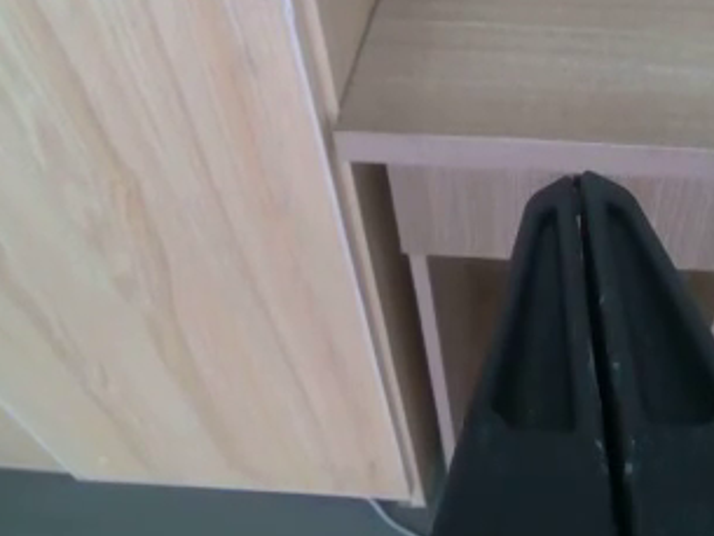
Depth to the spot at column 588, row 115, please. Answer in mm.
477 mm

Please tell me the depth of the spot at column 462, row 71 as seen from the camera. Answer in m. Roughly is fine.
0.52 m

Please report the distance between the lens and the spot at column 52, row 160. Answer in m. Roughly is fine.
0.56 m

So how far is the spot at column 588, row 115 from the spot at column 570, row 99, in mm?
19 mm

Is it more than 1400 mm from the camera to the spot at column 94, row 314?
No

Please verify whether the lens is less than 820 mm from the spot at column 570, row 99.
Yes

